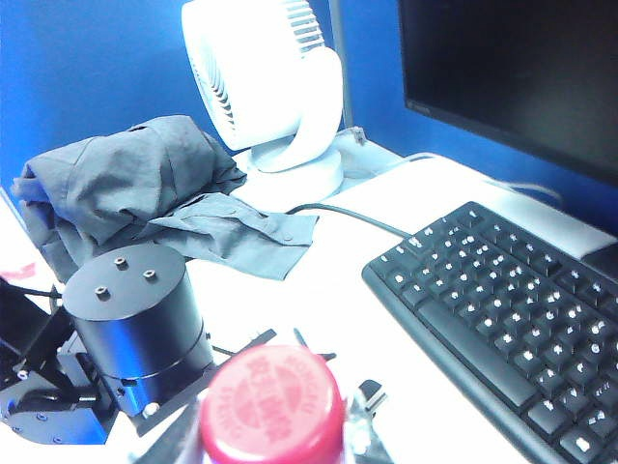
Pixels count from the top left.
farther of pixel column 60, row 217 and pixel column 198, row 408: Pixel column 60, row 217
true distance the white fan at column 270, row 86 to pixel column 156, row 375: 0.386 m
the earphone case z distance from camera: Not visible
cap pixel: column 272, row 407
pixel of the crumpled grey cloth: column 146, row 184
